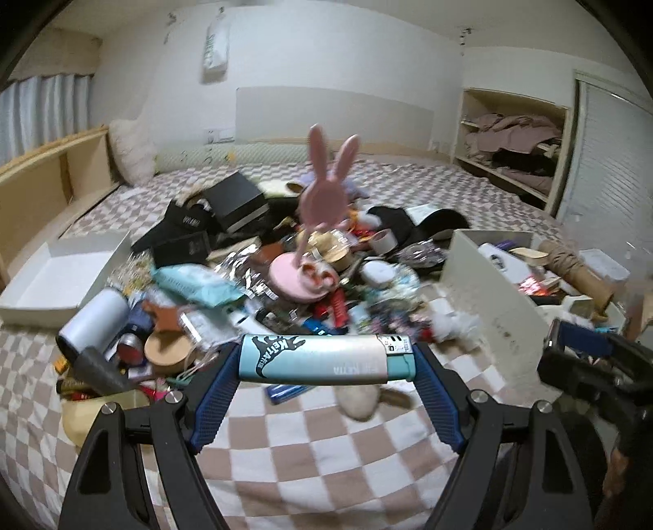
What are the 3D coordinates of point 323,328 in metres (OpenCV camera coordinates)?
(0.000, 0.063, 0.319)

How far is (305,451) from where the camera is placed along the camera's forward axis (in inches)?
7.49

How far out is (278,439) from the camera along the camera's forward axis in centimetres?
19.9

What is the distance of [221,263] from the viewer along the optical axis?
363mm

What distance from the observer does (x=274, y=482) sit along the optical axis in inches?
6.30

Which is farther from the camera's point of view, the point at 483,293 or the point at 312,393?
the point at 483,293

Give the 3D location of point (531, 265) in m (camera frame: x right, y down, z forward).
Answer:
(0.328, -0.023, 0.295)

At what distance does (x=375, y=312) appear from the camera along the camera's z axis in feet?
1.022

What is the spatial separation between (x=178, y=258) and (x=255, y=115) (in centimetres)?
101.5

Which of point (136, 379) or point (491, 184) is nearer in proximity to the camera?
point (136, 379)

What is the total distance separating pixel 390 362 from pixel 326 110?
1.330 m

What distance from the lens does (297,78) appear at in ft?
3.065

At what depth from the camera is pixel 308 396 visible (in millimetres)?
247

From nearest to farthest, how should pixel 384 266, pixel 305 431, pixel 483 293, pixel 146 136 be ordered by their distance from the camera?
pixel 305 431 < pixel 483 293 < pixel 384 266 < pixel 146 136

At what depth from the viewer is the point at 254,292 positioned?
338 mm

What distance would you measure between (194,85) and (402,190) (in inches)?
43.06

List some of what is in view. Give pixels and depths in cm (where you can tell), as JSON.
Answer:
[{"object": "white box container", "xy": [489, 294], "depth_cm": 29.4}, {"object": "pink bunny stand", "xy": [322, 228], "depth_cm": 28.9}, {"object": "white bottle", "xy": [94, 322]}, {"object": "light-blue lighter", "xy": [326, 359], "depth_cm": 10.3}, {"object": "white box lid", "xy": [61, 281]}, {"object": "beige stone", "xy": [359, 400], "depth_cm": 22.8}]

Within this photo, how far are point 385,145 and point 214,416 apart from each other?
150.2 cm
